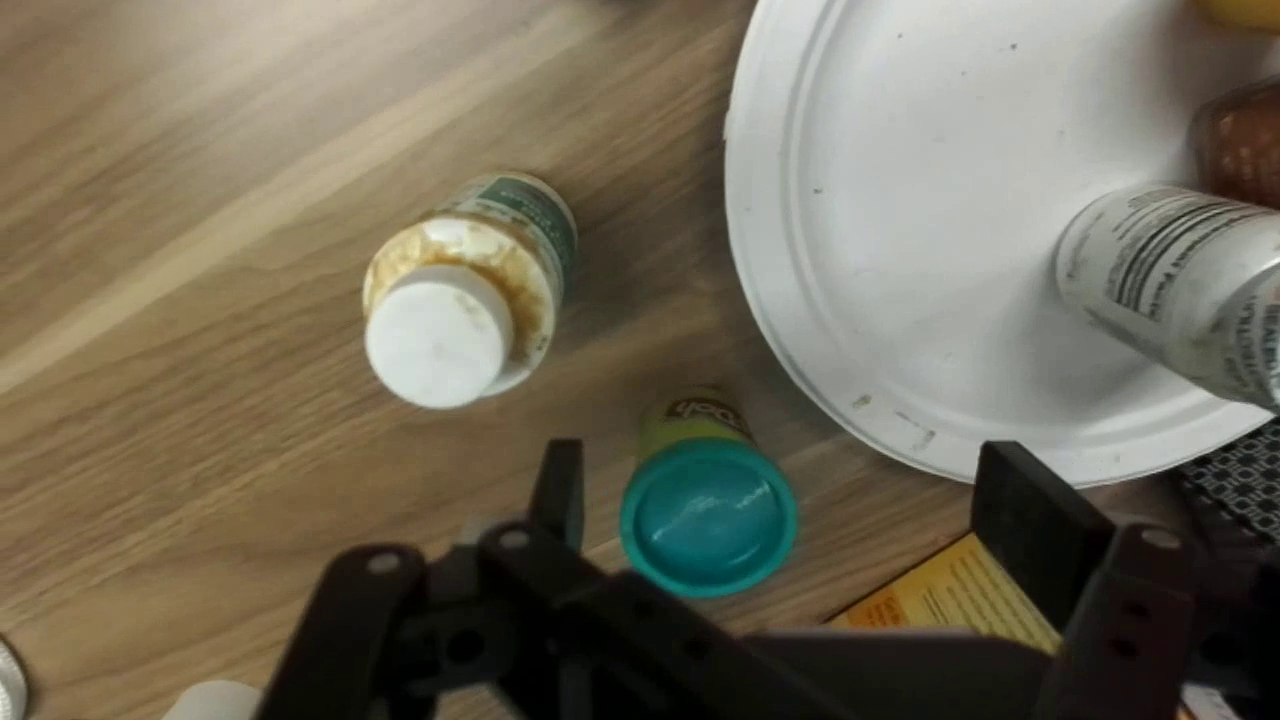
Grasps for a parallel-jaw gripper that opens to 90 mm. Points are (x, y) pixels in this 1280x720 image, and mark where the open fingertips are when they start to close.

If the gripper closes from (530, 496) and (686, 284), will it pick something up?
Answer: No

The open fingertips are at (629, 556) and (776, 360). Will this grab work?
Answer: Yes

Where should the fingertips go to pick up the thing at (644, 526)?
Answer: [[586, 484], [812, 449]]

